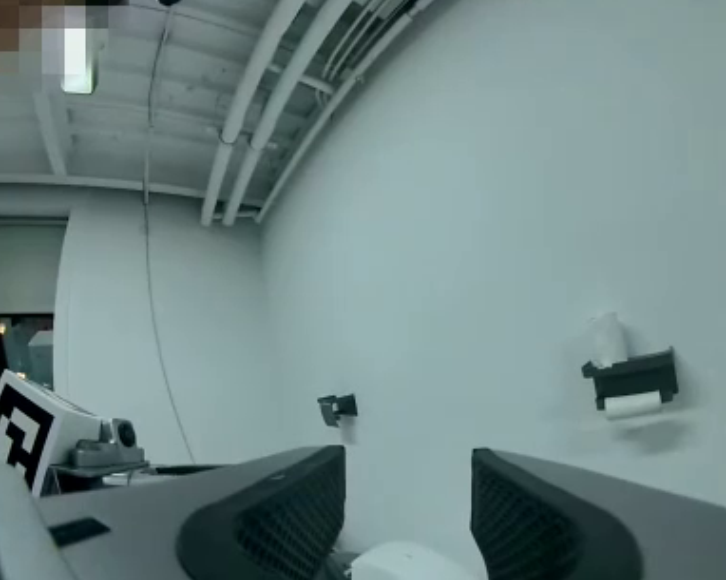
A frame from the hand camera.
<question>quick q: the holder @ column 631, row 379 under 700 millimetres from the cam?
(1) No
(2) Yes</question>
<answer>2</answer>
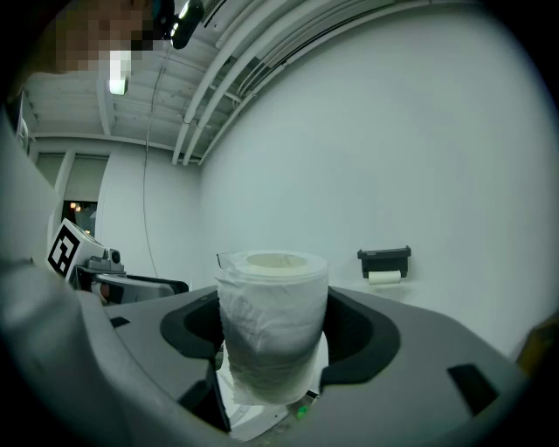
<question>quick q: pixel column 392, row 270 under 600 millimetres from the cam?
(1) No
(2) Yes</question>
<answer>2</answer>
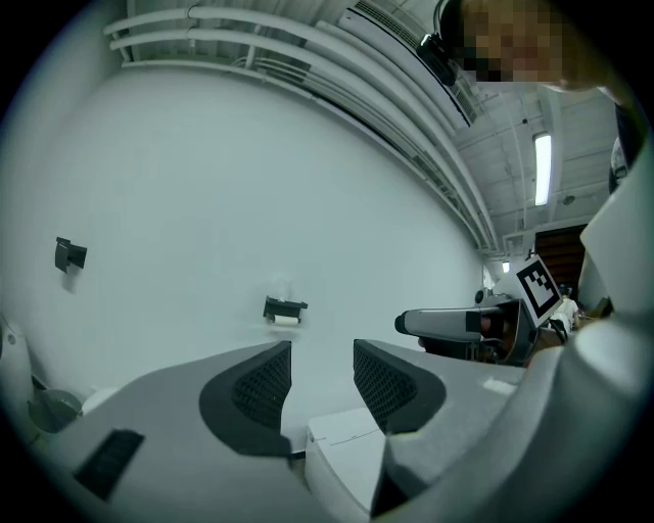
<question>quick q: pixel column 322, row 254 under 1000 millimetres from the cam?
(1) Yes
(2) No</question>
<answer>1</answer>
